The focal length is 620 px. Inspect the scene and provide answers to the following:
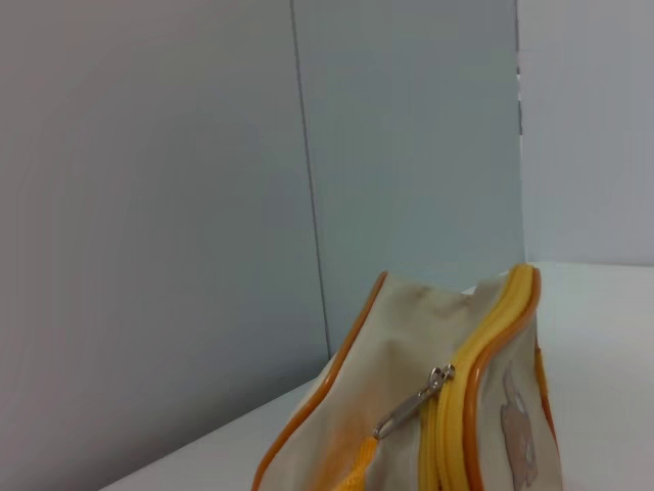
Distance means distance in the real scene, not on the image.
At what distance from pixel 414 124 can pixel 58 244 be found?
40.8 cm

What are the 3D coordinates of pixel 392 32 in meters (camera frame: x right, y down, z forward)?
(0.074, -0.219, 0.635)

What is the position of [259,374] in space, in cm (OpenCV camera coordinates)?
(-5.0, 10.4, 51.3)

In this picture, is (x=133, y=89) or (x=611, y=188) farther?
(x=611, y=188)

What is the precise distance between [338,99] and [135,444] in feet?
1.118

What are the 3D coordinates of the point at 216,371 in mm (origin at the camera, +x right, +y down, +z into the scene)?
(-80, 95, 480)

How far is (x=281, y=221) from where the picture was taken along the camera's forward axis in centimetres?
52.8

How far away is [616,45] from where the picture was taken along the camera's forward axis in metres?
0.768

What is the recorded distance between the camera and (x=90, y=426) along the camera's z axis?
1.331ft

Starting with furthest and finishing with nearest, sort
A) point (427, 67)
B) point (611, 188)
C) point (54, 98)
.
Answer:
point (611, 188)
point (427, 67)
point (54, 98)

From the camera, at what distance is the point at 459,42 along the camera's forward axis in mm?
733

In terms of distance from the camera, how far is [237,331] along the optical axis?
495 millimetres

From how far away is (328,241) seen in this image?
574mm

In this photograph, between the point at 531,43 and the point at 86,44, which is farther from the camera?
the point at 531,43

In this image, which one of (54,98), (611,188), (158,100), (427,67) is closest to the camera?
(54,98)

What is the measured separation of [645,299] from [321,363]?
0.353m

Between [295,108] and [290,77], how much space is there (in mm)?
26

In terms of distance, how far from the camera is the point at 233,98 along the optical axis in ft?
1.589

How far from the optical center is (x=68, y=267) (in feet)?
1.289

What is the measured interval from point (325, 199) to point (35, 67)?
0.269 m

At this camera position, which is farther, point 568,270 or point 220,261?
point 568,270

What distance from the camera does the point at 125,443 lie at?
424mm

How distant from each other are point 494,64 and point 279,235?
434 millimetres
